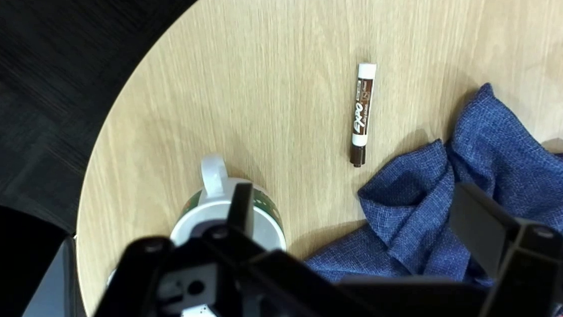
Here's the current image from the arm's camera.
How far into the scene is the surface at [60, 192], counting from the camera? Approximately 123.7 cm.
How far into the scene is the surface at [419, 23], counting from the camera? Approximately 39.1 cm.
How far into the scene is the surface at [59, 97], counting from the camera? Approximately 112.3 cm.
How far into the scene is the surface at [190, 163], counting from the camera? Approximately 43.1 cm.
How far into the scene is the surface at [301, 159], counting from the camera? Approximately 43.7 cm.
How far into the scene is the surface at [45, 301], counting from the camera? Approximately 80.4 cm.
